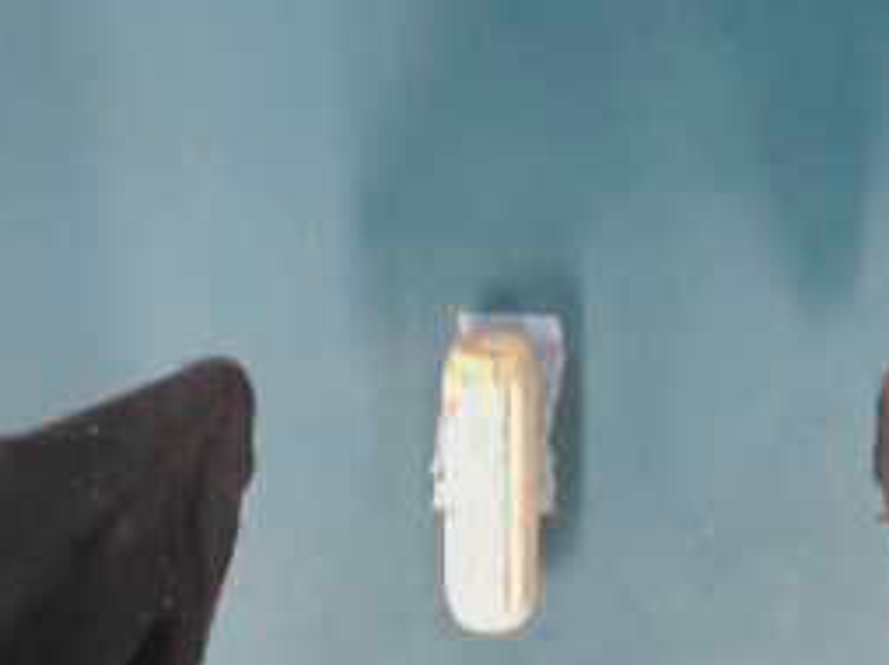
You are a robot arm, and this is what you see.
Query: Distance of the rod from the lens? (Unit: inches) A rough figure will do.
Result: 6 in
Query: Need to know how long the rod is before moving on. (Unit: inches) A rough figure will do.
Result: 1 in
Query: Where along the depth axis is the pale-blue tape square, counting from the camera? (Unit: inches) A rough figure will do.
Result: 6 in
